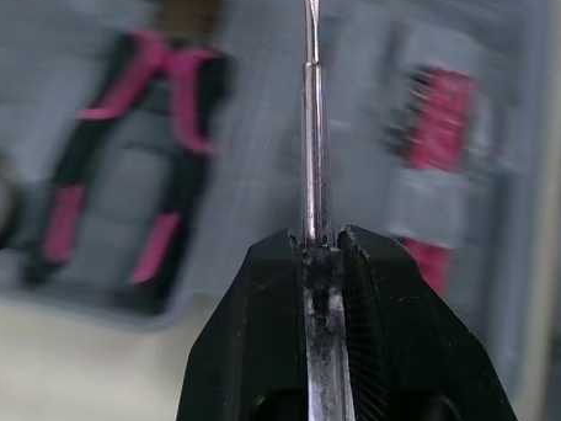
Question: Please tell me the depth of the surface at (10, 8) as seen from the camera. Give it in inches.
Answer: 7.5 in

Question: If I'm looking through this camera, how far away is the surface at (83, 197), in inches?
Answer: 7.1 in

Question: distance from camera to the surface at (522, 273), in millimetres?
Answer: 211 mm

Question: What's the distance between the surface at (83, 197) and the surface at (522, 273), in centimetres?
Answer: 18.5 cm

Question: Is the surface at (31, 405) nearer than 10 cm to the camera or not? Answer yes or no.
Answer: no

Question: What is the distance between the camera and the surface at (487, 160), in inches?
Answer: 8.2 in

